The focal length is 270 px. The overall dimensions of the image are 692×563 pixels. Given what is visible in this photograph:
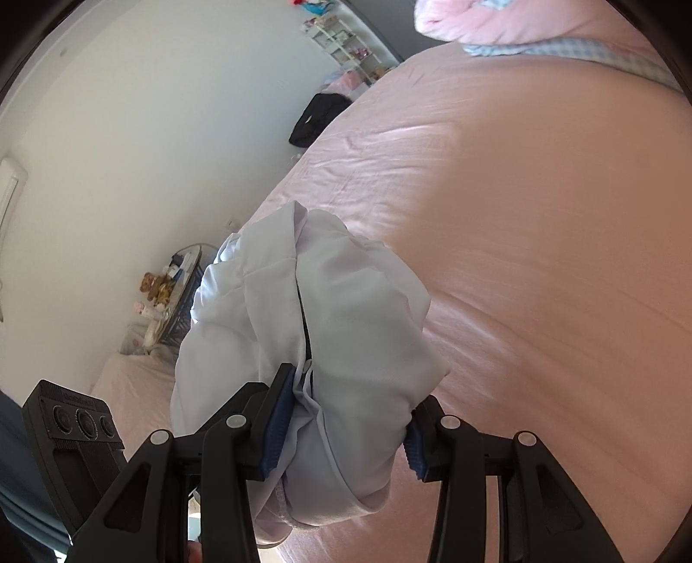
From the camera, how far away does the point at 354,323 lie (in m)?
0.09

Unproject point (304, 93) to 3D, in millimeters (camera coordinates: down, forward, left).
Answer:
(-1588, 1569, 315)

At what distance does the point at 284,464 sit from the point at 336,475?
0.070 feet

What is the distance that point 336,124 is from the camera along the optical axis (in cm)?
70.5

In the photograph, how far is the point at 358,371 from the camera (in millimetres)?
88

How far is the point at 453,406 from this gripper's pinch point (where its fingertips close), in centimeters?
9.0

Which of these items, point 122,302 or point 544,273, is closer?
point 544,273

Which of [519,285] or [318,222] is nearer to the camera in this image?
[318,222]

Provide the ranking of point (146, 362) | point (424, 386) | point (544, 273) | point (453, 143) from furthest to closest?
point (146, 362)
point (453, 143)
point (544, 273)
point (424, 386)

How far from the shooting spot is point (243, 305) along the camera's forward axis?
0.386 ft

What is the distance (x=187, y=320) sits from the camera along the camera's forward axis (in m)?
1.25

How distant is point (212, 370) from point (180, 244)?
177.5 cm

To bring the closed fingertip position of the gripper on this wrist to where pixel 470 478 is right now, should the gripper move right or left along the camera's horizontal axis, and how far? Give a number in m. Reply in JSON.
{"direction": "right", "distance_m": 0.030}

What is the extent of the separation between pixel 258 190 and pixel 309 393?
74.30 inches

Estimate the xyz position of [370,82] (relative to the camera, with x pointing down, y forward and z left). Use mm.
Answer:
(-1719, 1573, -193)

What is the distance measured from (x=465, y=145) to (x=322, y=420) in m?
0.36

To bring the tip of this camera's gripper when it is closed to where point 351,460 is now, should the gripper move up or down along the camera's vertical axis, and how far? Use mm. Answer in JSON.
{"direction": "down", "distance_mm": 21}

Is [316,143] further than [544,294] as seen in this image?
Yes

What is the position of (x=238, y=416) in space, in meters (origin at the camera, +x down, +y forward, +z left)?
(0.037, 0.073, 0.033)

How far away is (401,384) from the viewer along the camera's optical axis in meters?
0.08

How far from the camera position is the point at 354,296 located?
0.317ft

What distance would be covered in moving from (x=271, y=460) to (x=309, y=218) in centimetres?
11.9

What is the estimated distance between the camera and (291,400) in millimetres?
93

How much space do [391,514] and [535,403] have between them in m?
0.13

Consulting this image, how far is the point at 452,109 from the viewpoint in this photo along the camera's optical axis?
354 millimetres

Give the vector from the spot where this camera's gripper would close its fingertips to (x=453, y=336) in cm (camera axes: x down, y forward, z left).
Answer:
(-0.8, 6.1, -8.2)

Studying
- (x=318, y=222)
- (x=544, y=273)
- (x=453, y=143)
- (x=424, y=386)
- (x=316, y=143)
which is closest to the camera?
(x=424, y=386)
